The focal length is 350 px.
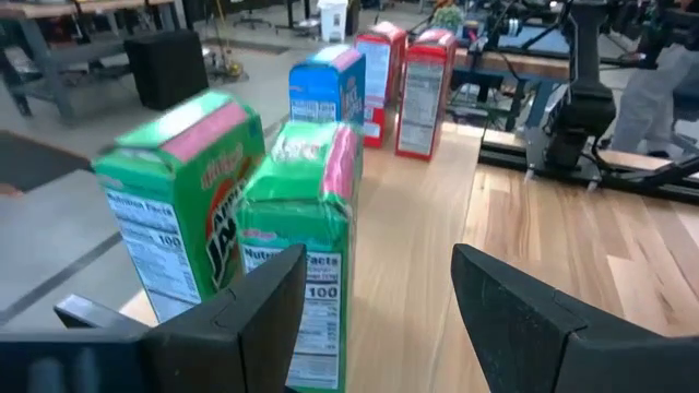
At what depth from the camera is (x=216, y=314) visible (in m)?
0.062

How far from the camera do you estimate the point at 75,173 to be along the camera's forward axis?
7.344ft

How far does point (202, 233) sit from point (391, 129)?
31.1 cm

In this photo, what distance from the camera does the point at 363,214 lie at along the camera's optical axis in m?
0.316

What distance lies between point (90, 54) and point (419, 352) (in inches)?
141.38

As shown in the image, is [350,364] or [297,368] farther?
[350,364]

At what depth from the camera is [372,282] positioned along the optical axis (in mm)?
250

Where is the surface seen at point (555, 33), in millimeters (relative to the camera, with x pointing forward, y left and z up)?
(1856, -1079, 881)

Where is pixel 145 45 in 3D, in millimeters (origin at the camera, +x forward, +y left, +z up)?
(2782, 1636, 1225)

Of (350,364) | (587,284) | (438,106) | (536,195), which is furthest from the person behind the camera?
(536,195)

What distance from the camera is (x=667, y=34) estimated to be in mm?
1343

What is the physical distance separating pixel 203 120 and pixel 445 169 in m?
0.283

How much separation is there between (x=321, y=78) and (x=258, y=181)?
14.5cm

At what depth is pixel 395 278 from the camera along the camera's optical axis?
0.254m

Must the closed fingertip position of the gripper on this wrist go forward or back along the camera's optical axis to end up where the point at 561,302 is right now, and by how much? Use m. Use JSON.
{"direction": "back", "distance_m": 0.041}

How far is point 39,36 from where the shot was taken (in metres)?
2.483

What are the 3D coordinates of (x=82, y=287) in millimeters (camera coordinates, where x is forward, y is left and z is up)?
(1495, 1151, -377)

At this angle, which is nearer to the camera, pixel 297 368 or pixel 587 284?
pixel 297 368

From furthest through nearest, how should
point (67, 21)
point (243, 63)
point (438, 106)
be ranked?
point (243, 63)
point (67, 21)
point (438, 106)

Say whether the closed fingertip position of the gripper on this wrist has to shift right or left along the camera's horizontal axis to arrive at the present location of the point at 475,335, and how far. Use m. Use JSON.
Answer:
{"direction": "right", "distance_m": 0.022}

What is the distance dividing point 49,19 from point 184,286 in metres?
3.798

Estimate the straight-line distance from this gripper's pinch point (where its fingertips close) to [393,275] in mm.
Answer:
153

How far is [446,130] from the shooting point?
0.475 m

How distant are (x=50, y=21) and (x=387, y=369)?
152.54 inches

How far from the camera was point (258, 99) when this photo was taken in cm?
345.3

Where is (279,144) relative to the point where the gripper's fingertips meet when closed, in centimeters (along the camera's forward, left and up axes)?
(3.9, 4.1, 4.2)
